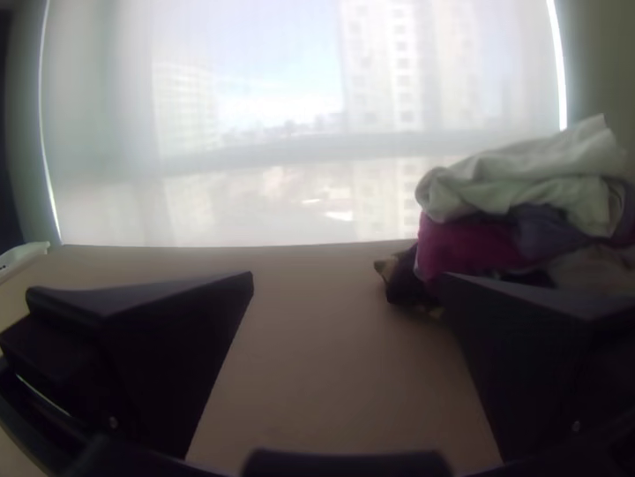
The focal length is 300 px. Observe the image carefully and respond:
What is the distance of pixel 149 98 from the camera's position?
74.0 cm

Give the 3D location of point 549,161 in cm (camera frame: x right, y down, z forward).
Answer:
(21.3, -6.6, 21.3)

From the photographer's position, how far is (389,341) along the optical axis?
0.311 metres

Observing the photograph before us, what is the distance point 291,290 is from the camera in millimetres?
438

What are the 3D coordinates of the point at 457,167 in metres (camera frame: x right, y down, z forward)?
(0.156, -0.078, 0.308)

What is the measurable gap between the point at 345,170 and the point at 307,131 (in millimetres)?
138

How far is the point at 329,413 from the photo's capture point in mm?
232

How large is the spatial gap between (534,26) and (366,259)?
0.758m

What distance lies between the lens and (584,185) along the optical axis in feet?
0.581

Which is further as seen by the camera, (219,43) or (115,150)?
(115,150)

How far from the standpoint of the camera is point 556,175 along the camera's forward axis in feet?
0.666

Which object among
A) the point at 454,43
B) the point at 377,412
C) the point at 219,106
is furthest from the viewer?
the point at 219,106

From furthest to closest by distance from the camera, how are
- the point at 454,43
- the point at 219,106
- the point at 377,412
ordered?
the point at 219,106 > the point at 454,43 > the point at 377,412

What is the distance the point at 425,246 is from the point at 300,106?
0.547 metres

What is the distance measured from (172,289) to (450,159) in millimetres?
743

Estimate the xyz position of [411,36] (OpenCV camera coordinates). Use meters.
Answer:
(0.217, -0.480, 0.583)

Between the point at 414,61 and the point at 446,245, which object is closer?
the point at 446,245

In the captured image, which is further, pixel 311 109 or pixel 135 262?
pixel 311 109

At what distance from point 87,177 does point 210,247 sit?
28.61 inches

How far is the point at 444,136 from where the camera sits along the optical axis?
665mm

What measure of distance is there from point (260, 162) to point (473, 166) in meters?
0.595

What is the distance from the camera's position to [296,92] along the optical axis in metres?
0.683

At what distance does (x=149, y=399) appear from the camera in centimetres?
5.5
